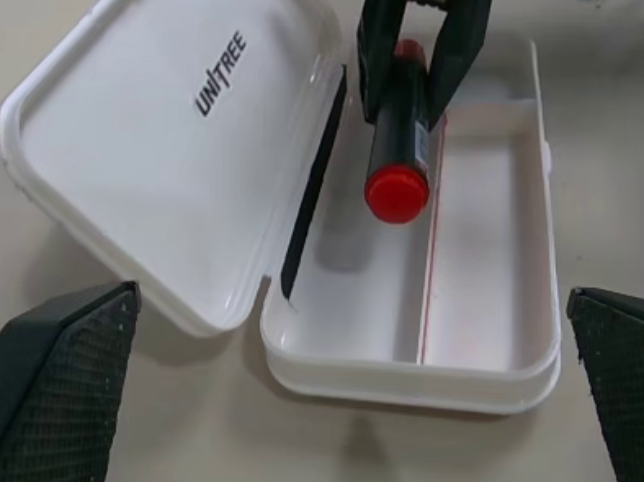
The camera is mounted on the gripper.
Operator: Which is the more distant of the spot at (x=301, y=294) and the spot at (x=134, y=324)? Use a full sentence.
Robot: Of the two, the spot at (x=301, y=294) and the spot at (x=134, y=324), the farther is the spot at (x=301, y=294).
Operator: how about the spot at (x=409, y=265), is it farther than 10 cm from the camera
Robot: yes
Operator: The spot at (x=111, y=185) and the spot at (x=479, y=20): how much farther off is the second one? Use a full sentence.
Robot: The spot at (x=479, y=20) is more remote from the camera than the spot at (x=111, y=185) by 5.5 cm.
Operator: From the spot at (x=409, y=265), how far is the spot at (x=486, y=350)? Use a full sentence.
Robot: The 3D distance between the spot at (x=409, y=265) and the spot at (x=486, y=350) comes to 4.3 cm.
